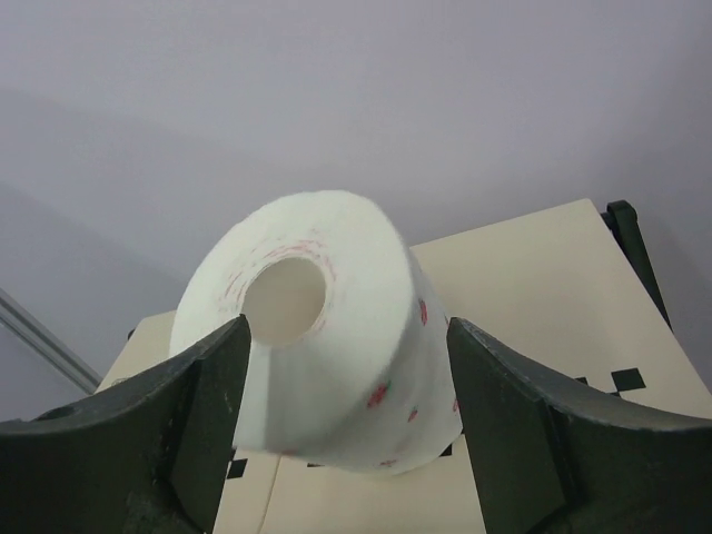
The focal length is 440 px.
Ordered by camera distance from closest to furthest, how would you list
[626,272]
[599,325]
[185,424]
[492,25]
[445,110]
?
[185,424], [599,325], [626,272], [492,25], [445,110]

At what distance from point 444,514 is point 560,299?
0.149 metres

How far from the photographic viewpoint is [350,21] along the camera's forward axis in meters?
0.332

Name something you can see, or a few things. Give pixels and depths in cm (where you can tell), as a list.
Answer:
- roll [334, 334]
- cream panel [534, 278]: 29.7 cm

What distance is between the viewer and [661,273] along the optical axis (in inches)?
15.73

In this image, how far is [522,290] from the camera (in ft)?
0.964

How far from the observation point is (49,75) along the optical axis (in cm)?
42.9

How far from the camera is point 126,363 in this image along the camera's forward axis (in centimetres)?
42.4

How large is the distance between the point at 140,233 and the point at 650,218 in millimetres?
550

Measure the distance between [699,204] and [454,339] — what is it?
0.334m

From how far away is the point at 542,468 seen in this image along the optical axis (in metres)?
0.077

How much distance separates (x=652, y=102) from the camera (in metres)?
0.317

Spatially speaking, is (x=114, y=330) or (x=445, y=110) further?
(x=114, y=330)

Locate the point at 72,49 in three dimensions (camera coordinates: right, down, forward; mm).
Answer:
(-265, -206, 405)

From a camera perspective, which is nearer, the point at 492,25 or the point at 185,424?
the point at 185,424

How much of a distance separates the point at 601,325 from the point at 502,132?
0.595 feet

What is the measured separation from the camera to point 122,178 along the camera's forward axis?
0.493m

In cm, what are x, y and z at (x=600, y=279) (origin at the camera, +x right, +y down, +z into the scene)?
(15.6, 0.7, 27.3)
